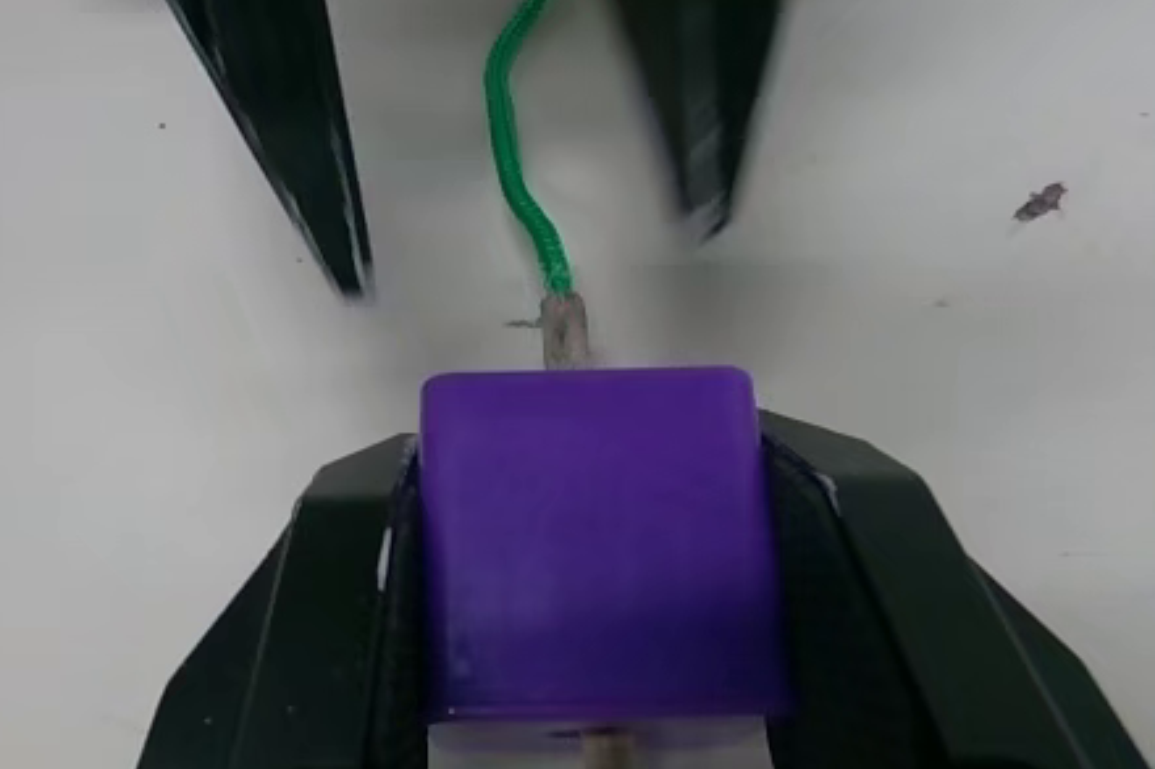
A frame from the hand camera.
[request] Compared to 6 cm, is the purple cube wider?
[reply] no
